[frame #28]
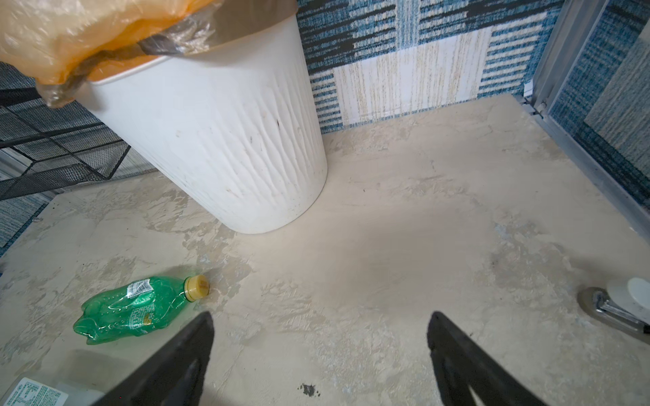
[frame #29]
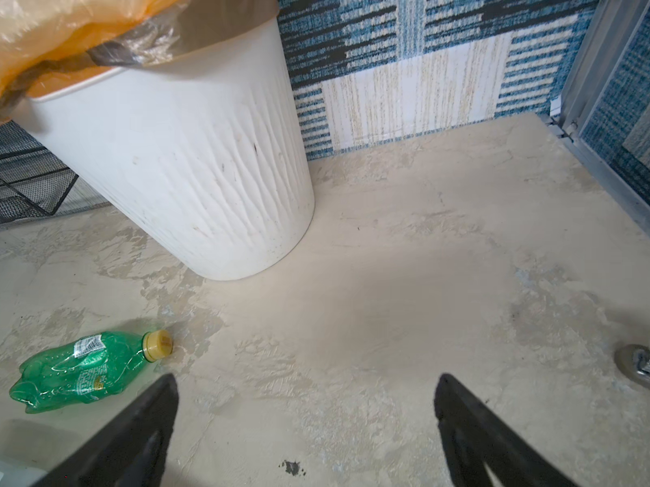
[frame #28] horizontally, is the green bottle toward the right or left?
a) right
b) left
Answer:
b
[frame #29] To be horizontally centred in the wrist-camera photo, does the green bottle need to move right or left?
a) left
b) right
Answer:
b
